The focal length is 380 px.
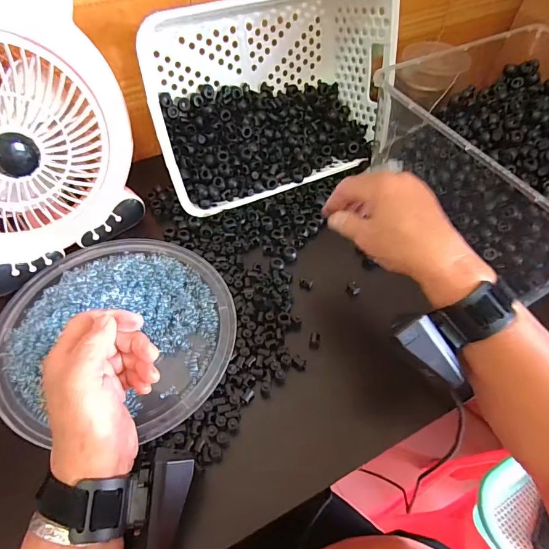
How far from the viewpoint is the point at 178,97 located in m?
0.509

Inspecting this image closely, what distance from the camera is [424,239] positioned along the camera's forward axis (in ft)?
1.022

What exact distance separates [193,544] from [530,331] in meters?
0.315

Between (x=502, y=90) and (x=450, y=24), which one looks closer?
(x=502, y=90)

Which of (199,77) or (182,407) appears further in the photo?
(199,77)

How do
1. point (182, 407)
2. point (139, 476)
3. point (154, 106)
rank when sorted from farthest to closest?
point (154, 106) → point (182, 407) → point (139, 476)

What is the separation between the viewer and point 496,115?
516 millimetres

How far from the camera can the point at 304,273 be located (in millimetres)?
502

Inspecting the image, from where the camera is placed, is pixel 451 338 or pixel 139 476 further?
pixel 451 338

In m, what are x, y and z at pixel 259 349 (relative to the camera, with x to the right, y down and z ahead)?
(-0.016, 0.076, 0.383)

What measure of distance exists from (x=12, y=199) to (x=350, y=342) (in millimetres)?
401

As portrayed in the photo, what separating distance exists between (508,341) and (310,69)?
18.41 inches

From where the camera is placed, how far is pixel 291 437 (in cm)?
37.3

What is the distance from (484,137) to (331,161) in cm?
19.4

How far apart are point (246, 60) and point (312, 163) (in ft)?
0.524

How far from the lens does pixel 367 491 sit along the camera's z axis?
3.031 feet

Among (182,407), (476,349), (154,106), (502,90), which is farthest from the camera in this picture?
(502,90)

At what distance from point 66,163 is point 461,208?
0.452 metres

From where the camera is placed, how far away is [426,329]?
306 millimetres

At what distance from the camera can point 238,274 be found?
0.441 meters

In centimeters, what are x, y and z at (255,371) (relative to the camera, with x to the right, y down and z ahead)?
(-1.9, 9.5, 37.0)

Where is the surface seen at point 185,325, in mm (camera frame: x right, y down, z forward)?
(-93, 53, 398)

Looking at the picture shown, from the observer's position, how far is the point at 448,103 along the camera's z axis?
1.756 ft
